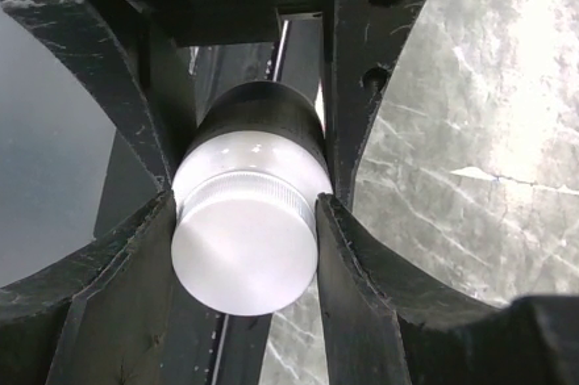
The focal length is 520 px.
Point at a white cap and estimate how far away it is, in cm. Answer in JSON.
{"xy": [245, 237], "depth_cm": 13.3}
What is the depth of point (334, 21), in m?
0.122
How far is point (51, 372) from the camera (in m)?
0.062
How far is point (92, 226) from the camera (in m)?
0.408
